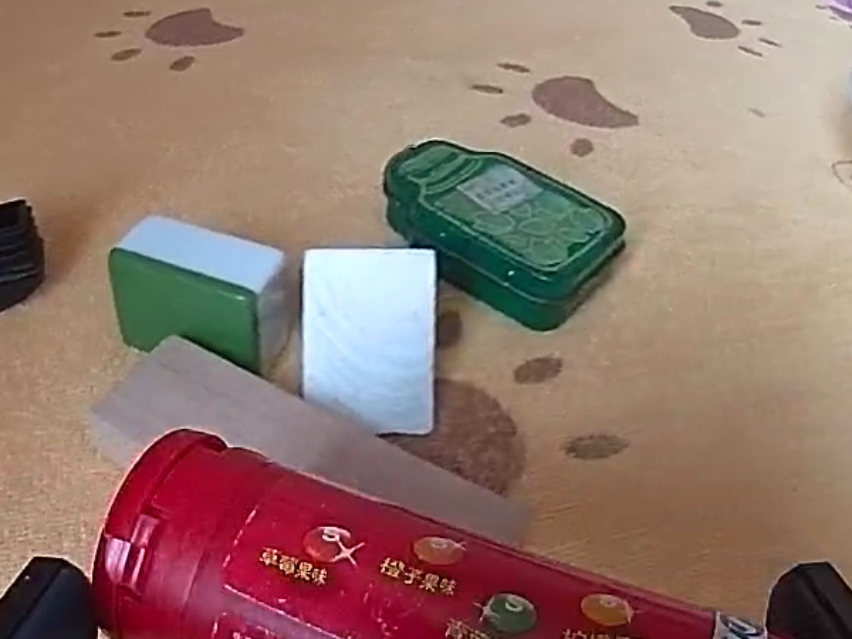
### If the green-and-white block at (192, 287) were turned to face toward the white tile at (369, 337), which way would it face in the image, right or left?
right

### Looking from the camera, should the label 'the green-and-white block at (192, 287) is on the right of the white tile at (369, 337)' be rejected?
yes

